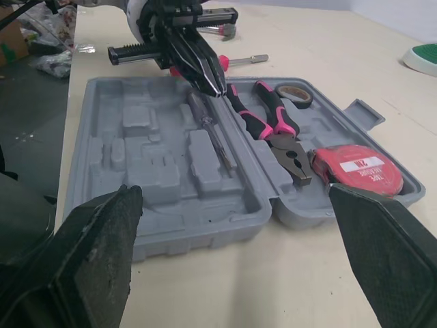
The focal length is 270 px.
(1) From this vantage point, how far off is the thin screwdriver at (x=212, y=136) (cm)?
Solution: Maybe 22.8 cm.
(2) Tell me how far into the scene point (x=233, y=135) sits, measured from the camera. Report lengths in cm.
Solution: Estimated at 22.4 cm.
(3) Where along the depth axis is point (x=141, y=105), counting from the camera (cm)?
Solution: 25.4 cm from the camera.
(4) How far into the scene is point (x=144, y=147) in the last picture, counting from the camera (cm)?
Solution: Somewhere near 20.7 cm.
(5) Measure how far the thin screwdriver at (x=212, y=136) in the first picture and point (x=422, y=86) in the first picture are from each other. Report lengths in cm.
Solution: My estimate is 39.7 cm.
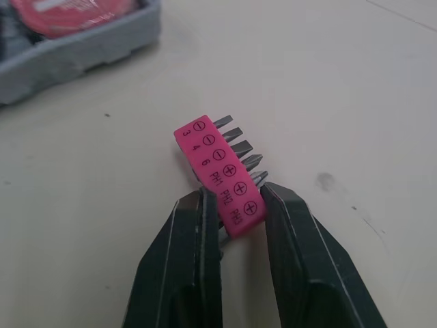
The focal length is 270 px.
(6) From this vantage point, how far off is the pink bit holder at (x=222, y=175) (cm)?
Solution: 9.6 cm, roughly.
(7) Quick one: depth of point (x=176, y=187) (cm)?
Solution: Roughly 10.8 cm.
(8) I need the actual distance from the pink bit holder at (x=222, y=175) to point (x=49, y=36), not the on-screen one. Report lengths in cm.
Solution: About 11.5 cm, straight-line.
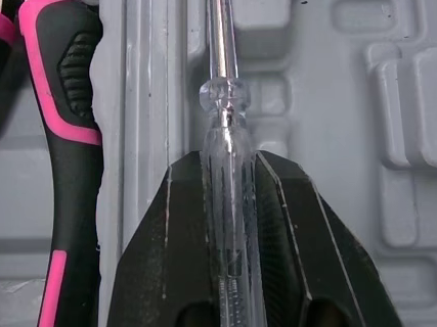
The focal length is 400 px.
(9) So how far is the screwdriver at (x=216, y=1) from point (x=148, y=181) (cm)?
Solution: The distance is about 5.3 cm.
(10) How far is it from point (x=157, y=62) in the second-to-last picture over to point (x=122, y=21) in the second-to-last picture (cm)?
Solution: I get 2.5 cm.
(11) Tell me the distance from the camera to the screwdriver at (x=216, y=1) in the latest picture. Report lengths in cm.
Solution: 10.9 cm from the camera.
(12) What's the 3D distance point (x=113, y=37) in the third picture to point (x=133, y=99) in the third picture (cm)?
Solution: Straight line: 1.8 cm.
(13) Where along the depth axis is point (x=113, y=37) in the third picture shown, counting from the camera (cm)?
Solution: Looks like 10.5 cm.
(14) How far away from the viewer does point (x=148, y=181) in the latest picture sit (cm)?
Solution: About 10.3 cm.
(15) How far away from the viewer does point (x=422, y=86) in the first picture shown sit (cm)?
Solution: I'd estimate 42.4 cm.
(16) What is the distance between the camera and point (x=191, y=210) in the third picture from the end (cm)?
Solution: 16.8 cm, roughly.
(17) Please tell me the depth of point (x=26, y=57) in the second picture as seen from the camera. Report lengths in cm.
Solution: 11.5 cm from the camera.
